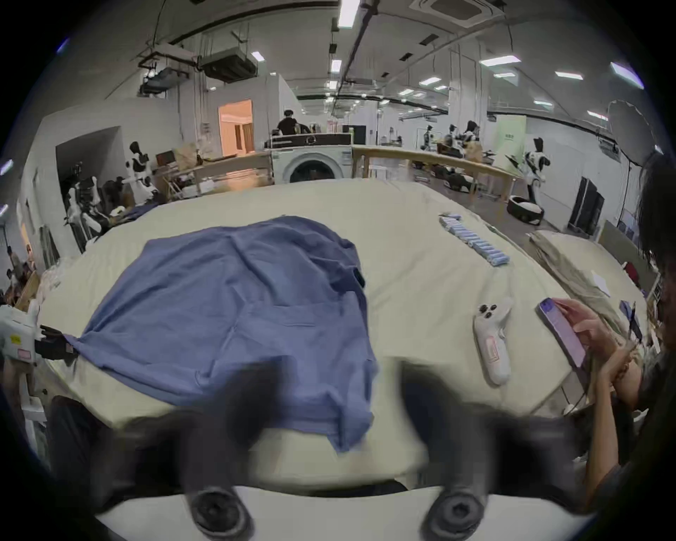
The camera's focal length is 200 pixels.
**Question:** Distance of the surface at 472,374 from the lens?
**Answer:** Relative to the camera, the surface at 472,374 sits at a depth of 18.8cm.

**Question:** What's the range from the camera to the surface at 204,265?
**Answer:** Seen from the camera, the surface at 204,265 lies at a depth of 35.5cm.

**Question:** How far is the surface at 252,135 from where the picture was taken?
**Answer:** The z-distance from the camera to the surface at 252,135 is 481.9cm.

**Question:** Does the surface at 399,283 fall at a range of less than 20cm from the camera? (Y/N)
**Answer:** N.

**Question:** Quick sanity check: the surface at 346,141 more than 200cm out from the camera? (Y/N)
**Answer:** N.

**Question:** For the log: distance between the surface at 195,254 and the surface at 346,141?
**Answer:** The surface at 195,254 and the surface at 346,141 sit about 129.1cm from each other.

